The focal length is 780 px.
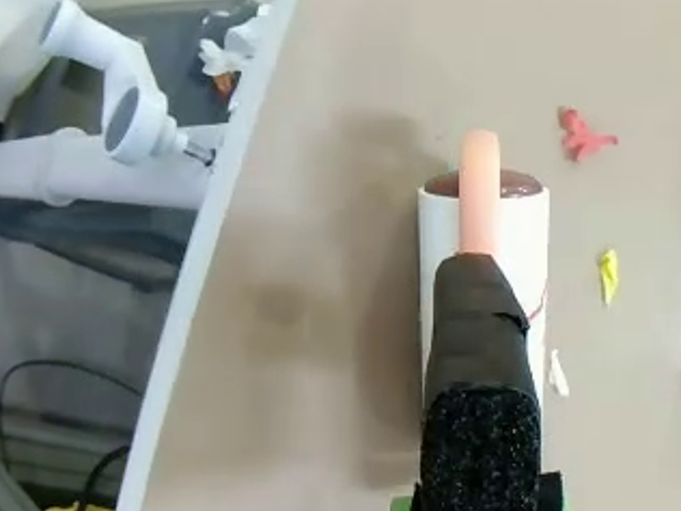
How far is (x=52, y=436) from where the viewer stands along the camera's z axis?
0.966 m

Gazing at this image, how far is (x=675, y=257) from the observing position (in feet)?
1.404

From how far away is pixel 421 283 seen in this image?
0.292 metres

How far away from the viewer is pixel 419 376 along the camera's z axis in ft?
0.973

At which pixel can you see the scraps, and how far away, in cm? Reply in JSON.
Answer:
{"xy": [589, 134], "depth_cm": 35.4}

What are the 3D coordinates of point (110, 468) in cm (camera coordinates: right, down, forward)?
(-31.5, 28.5, 100.4)

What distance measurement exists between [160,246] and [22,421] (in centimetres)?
38.8

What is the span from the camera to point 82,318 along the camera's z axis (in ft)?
3.481

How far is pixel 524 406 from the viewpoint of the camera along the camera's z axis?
119 mm

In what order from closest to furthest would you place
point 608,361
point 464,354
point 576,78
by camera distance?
point 464,354
point 576,78
point 608,361

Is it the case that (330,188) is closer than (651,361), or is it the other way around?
(330,188)

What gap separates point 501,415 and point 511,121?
0.220m

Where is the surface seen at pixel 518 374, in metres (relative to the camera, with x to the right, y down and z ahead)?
(0.029, 0.020, 0.126)

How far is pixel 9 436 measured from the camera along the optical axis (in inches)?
36.21

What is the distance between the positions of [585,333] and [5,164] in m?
0.616

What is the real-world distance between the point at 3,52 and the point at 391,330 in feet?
2.402

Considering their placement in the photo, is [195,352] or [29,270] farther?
[29,270]

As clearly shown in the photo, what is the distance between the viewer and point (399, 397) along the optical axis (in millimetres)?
291
